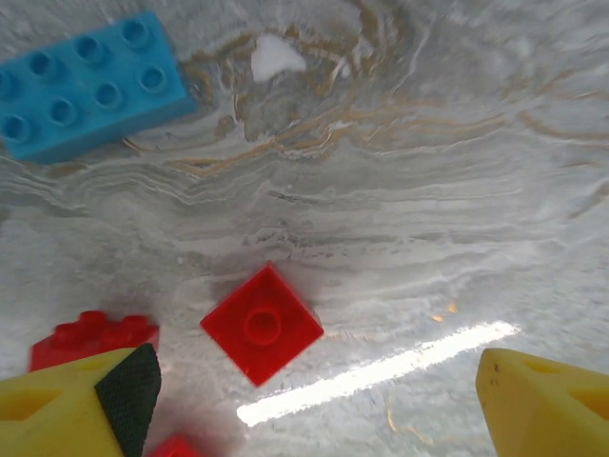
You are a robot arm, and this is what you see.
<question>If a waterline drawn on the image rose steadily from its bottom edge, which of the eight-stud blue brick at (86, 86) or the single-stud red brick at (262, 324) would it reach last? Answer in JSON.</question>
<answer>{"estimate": "the eight-stud blue brick"}</answer>
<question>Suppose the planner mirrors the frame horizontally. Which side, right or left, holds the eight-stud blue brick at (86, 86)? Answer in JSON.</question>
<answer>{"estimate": "right"}</answer>
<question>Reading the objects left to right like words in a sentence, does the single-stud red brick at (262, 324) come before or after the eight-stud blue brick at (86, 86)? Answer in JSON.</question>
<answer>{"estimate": "after"}</answer>
